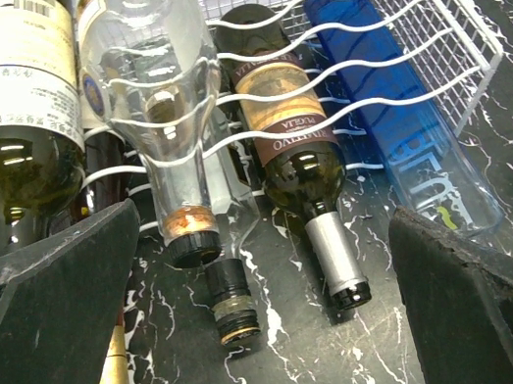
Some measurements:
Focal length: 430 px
[request] Which side of the dark green bottle @ (x=16, y=139), right or left from the camera's view, can a gripper come in from sideways with no risk of bumping the black cap @ (x=195, y=249)?
[reply] Left.
[request] After the black cap @ (x=195, y=249) and the dark green bottle @ (x=16, y=139) trade places, the black cap @ (x=195, y=249) ends up on which side of where it started in the image, right or left?
[reply] Left.
